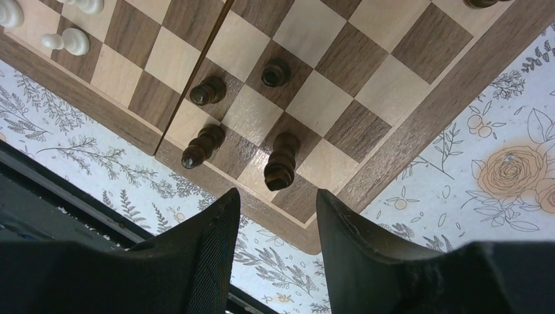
Measured in 3D, the distance from pixel (x=218, y=54) to pixel (x=179, y=93) is 3.7 cm.
Pixel (x=133, y=119) is at a depth of 19.4 cm.
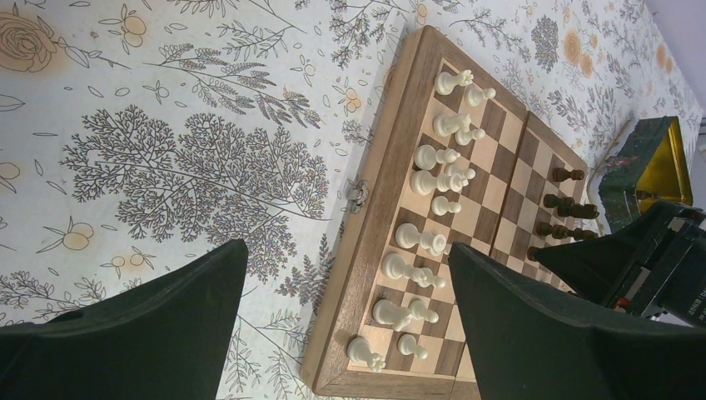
Measured in 3D, the distance from pixel (x=497, y=357) to pixel (x=255, y=36) is 22.5 cm.
Pixel (x=255, y=36) is at a depth of 23.0 cm.
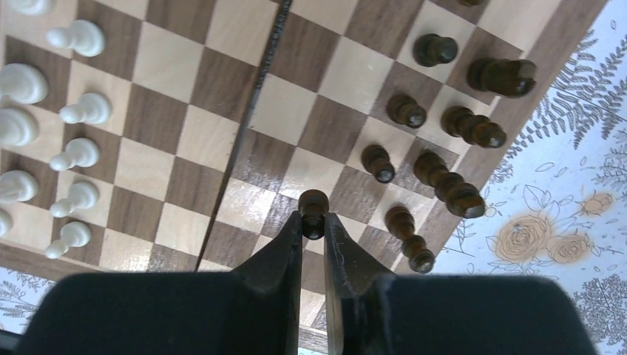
Measured in 3D, the distance from pixel (x=407, y=184) to pixel (x=332, y=47) is 8.8 cm.
Pixel (x=92, y=180) is at a depth of 18.2 cm.
